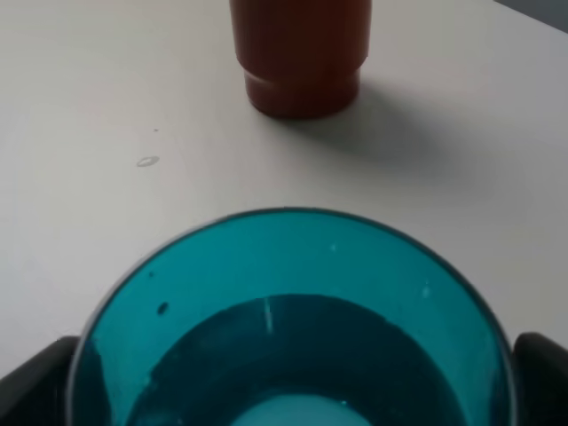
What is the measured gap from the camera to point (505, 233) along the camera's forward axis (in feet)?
0.792

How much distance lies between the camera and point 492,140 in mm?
286

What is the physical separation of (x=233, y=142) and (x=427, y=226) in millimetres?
115

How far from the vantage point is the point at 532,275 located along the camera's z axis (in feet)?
0.739

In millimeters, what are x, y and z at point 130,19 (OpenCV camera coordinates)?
(-115, -144, 404)

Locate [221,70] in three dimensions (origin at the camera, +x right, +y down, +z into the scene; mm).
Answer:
(-41, -92, 348)

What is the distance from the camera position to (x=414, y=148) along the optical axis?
11.22 inches

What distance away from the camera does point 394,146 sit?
0.287 metres

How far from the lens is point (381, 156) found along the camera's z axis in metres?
0.282

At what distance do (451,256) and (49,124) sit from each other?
0.235m

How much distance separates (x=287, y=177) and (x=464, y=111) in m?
0.110

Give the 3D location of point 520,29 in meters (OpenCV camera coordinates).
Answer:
(0.156, -0.123, 0.363)

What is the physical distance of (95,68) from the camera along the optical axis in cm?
35.8

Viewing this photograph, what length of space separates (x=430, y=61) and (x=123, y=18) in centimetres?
22.6

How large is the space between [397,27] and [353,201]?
0.172 m

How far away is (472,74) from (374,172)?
0.358ft

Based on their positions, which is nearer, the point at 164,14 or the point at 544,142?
the point at 544,142

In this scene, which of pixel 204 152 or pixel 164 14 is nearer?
pixel 204 152

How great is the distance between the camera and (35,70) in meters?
0.359

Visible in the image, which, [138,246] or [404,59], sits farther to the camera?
[404,59]

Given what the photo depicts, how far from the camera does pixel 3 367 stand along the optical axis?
0.682ft
